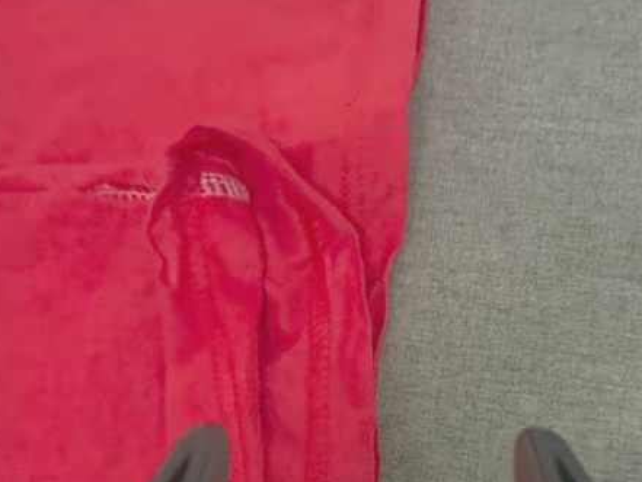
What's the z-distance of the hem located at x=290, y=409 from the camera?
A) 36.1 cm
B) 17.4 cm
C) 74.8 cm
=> B
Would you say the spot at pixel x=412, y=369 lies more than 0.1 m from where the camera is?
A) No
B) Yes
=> B
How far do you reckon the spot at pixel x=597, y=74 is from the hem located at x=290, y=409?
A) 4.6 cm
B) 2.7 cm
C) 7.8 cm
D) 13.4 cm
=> D
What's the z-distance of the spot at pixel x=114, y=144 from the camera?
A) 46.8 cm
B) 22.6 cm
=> B
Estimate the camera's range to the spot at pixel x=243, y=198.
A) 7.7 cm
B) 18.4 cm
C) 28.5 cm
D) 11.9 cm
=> B
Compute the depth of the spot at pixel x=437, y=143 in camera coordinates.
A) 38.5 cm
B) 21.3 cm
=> B
